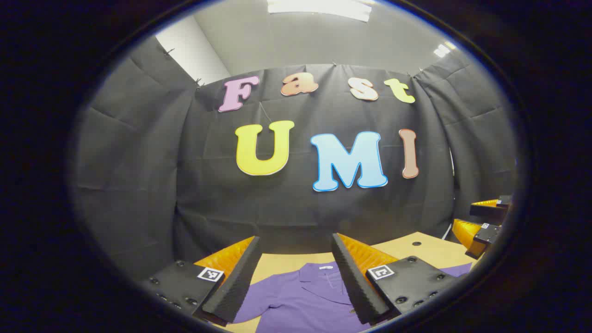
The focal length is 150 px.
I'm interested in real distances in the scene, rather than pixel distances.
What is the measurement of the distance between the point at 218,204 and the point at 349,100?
1.142 meters

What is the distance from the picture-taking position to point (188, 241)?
0.794 metres

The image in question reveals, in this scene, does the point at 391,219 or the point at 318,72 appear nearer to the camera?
the point at 391,219

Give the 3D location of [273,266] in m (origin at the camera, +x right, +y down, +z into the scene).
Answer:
(-0.105, 0.501, 0.540)

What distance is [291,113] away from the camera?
87.9 centimetres

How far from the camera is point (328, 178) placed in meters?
0.745

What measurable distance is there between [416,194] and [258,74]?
1615mm

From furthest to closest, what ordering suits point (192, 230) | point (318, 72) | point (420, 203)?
1. point (318, 72)
2. point (192, 230)
3. point (420, 203)

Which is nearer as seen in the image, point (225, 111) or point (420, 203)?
point (420, 203)

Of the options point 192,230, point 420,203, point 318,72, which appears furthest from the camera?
point 318,72

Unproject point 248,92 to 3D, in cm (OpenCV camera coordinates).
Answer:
(-38.6, -71.3, 99.9)

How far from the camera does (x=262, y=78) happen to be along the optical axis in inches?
39.48

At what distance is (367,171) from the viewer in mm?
722

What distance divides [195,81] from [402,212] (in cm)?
220.6

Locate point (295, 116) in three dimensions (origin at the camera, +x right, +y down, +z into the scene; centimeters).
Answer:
(-0.1, -38.0, 86.9)

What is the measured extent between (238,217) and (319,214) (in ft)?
1.504

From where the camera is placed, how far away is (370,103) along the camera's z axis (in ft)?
2.652

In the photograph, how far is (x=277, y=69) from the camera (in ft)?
3.329

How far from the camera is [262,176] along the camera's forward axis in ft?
2.629

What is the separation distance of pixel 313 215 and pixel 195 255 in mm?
1022

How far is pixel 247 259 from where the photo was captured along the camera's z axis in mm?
97

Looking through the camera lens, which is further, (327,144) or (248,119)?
(248,119)

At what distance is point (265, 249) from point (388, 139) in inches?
40.19
